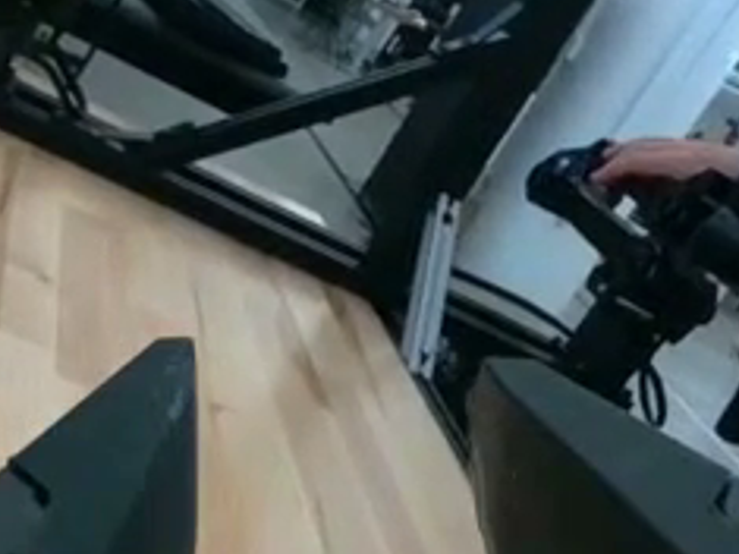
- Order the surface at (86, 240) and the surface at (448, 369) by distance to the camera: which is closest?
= surface at (86, 240)
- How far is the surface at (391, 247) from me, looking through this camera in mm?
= 616
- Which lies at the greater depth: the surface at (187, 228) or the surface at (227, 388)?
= surface at (187, 228)
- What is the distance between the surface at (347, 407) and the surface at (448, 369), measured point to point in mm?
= 133
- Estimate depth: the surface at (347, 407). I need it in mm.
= 488
